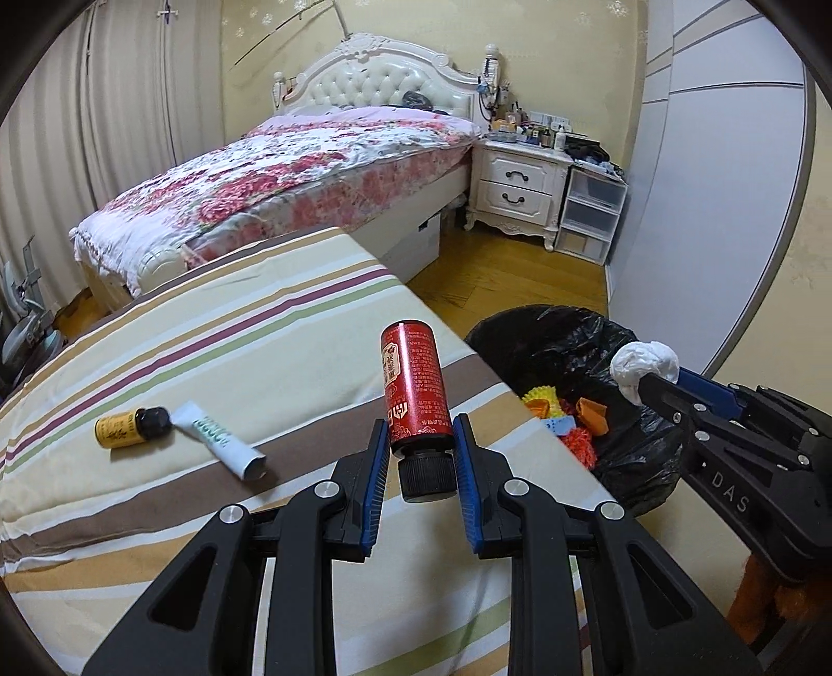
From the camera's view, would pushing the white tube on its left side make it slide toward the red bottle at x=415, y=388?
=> Yes
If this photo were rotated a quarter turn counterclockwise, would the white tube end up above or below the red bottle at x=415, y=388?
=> Below
